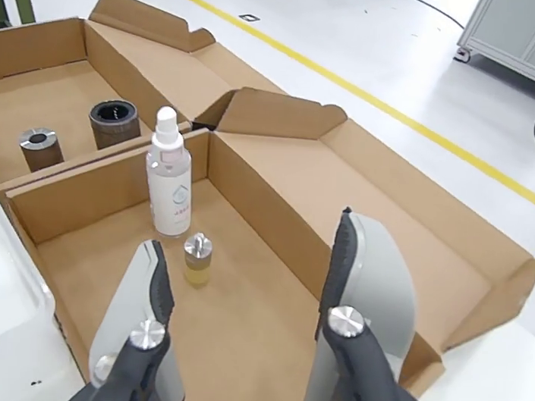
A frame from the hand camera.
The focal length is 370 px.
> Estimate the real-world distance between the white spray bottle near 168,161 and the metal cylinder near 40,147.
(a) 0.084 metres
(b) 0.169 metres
b
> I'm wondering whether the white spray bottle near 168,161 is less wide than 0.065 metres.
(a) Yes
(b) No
a
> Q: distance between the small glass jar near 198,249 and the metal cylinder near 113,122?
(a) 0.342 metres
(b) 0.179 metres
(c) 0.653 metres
b
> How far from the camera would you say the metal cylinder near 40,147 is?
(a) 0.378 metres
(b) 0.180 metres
a
